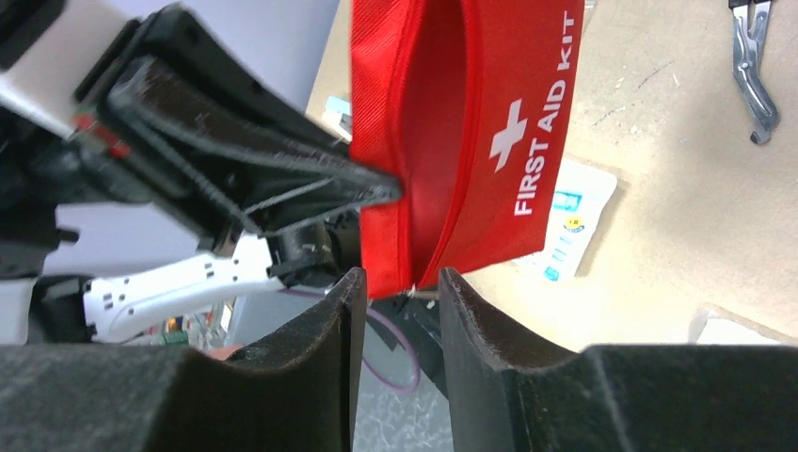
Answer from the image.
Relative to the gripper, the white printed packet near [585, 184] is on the right.
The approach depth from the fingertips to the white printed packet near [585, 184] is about 6.8 inches.
